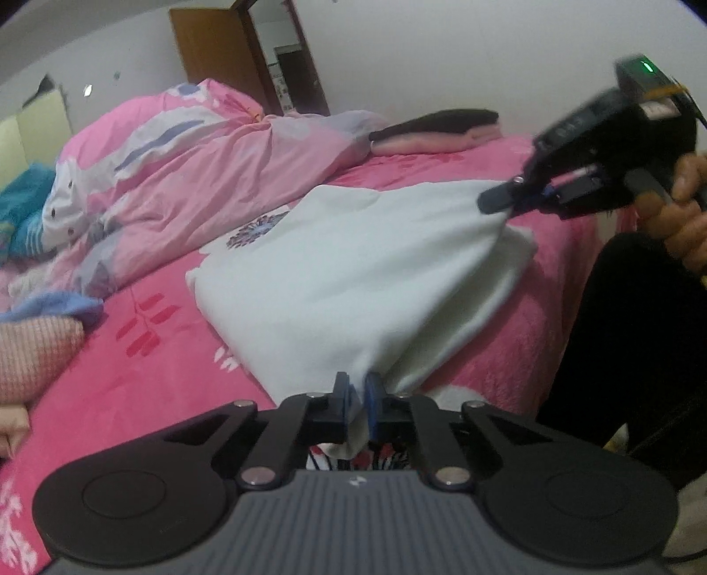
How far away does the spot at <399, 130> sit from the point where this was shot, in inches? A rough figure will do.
29 in

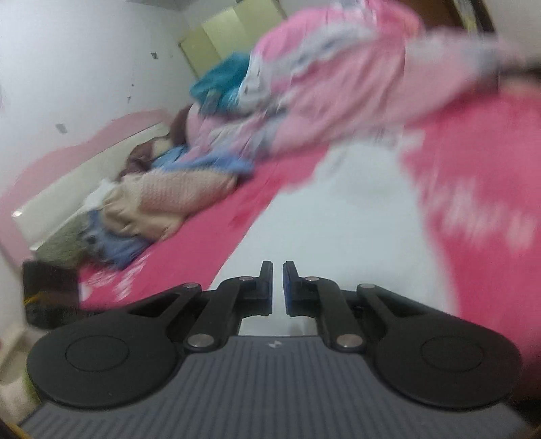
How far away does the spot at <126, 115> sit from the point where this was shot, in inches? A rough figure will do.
55 in

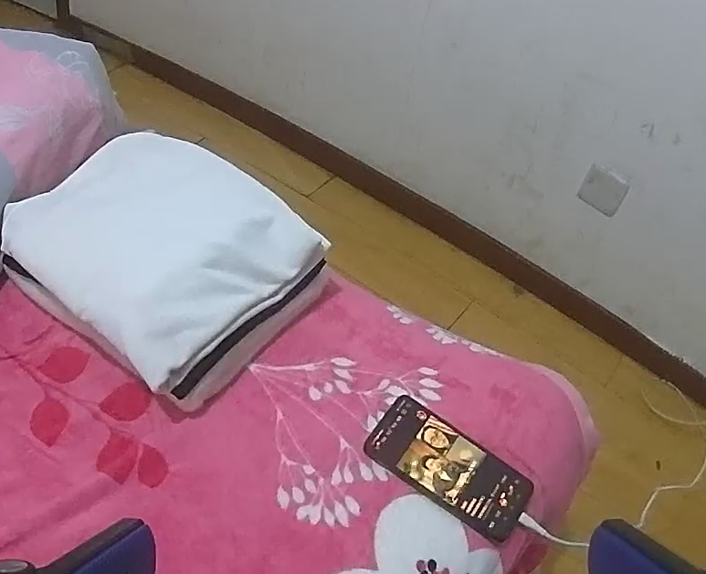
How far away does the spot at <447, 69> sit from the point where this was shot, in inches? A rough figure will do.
50 in

